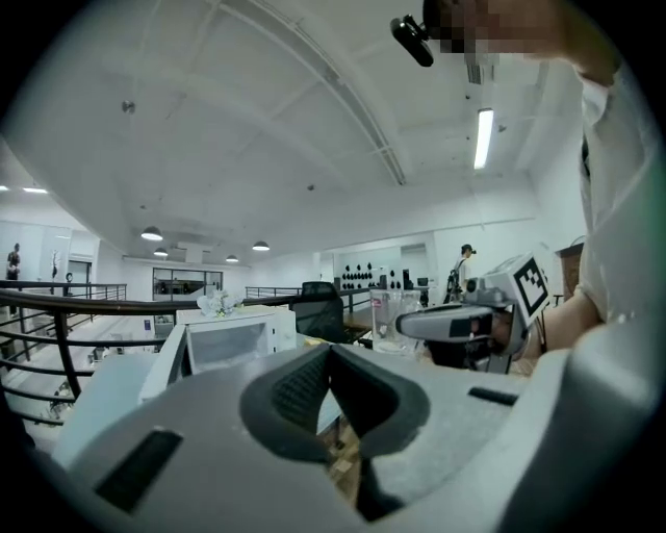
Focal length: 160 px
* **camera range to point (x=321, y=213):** 4389 millimetres
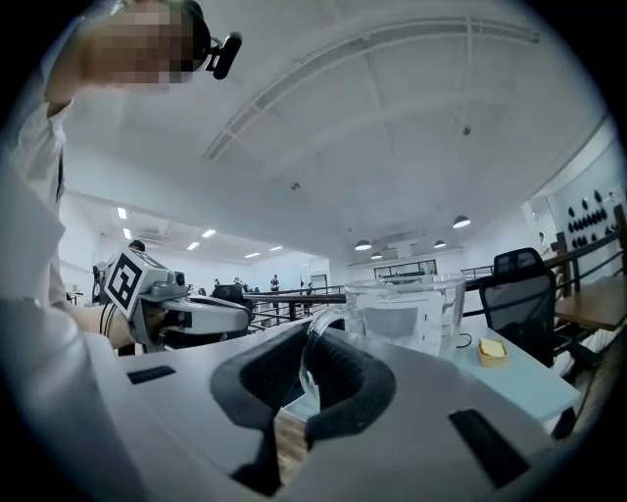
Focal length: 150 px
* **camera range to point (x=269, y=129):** 1957 millimetres
